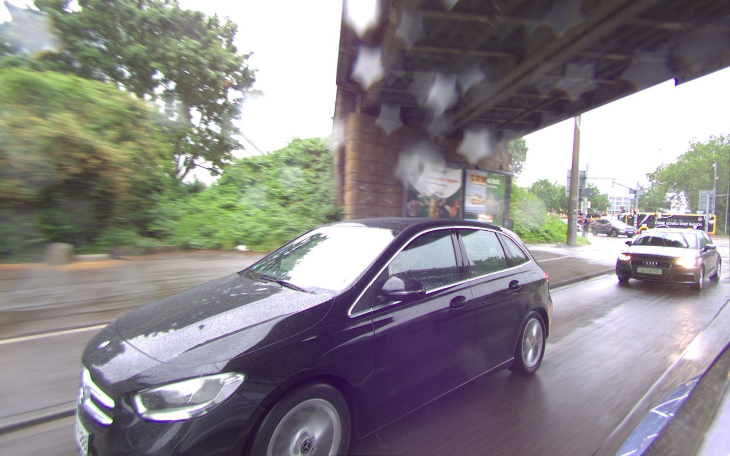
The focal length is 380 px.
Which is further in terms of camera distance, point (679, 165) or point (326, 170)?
point (679, 165)

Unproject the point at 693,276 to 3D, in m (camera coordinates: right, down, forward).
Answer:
(7.56, 1.15, 8.56)

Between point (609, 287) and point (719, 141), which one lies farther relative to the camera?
point (719, 141)

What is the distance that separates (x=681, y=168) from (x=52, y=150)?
8250cm

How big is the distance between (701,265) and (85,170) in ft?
47.0

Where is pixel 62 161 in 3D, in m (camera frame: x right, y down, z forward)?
(-6.41, -1.28, 8.12)

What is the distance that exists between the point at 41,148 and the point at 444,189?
1298 centimetres

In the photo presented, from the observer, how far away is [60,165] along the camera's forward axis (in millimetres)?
8352

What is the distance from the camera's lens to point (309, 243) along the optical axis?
12.2 ft

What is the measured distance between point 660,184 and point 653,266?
7033 centimetres

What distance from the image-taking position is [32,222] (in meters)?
8.54

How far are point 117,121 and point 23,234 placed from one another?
11.5 feet

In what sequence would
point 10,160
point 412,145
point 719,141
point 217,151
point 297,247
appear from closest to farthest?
point 297,247 → point 10,160 → point 412,145 → point 217,151 → point 719,141

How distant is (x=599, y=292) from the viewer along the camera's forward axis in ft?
26.9

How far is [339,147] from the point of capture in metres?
14.7

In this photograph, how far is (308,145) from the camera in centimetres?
2187

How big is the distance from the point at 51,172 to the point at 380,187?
9196 millimetres

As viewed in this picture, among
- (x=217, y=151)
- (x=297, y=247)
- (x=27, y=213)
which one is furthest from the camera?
(x=217, y=151)

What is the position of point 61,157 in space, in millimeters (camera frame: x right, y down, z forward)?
(-6519, -1400, 8237)

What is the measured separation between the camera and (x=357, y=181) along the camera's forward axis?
1292 cm

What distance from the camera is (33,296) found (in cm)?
595

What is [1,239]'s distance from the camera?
8323 mm

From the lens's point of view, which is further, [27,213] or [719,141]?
[719,141]
